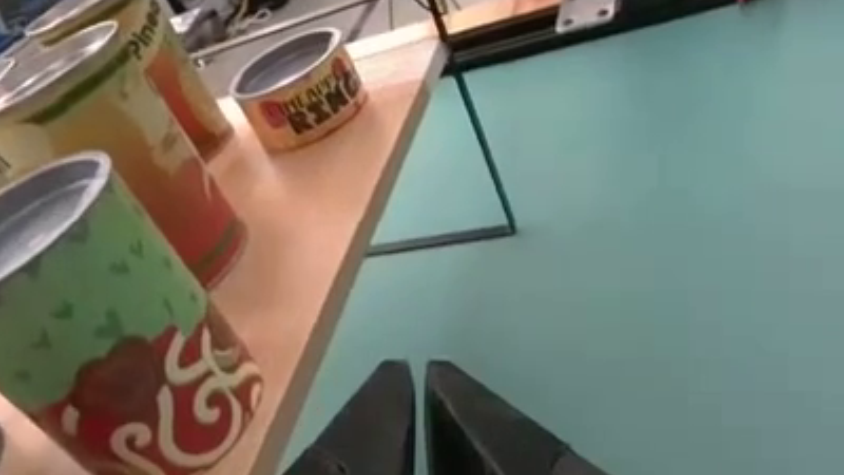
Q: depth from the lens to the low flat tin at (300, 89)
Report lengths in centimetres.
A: 32.9 cm.
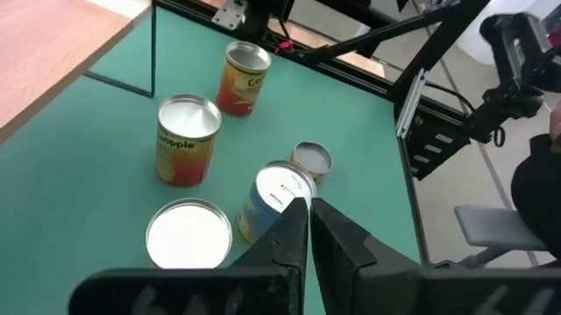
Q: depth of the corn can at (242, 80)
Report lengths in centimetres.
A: 41.2 cm.
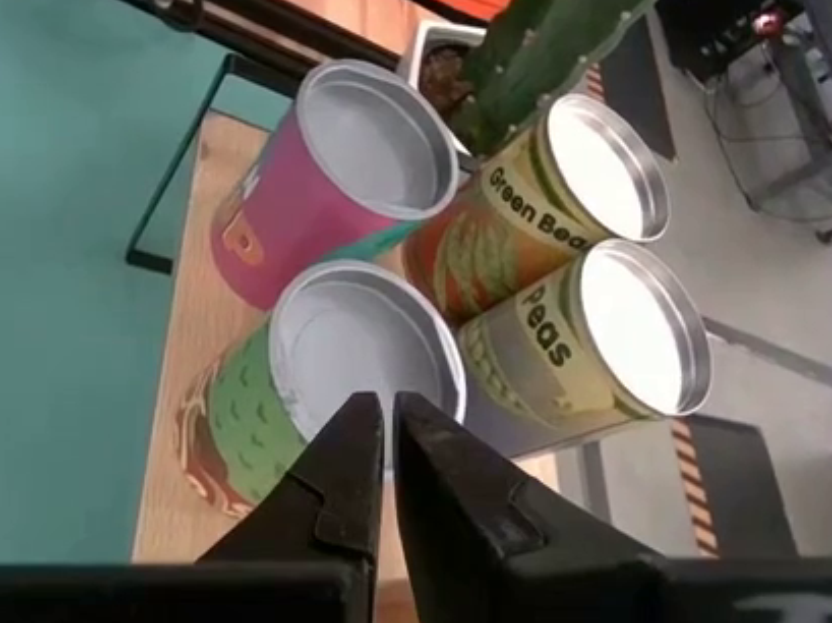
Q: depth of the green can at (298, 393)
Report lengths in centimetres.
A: 17.3 cm.
